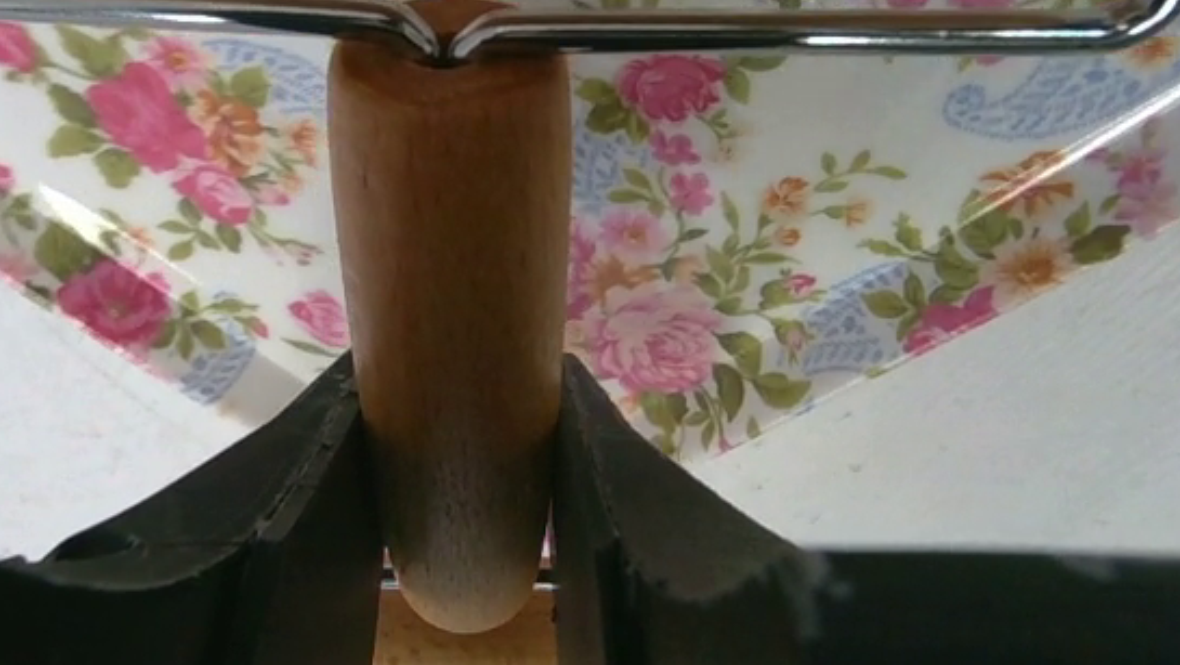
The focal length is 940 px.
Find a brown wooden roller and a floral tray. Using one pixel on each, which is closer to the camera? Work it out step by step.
Brown wooden roller: at (447, 135), depth ≈ 8.0 cm
Floral tray: at (834, 202), depth ≈ 18.0 cm
Compare the depths: 8.0 < 18.0
Closer: brown wooden roller
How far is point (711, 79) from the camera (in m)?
0.167
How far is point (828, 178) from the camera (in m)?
0.177
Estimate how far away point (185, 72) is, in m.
0.187
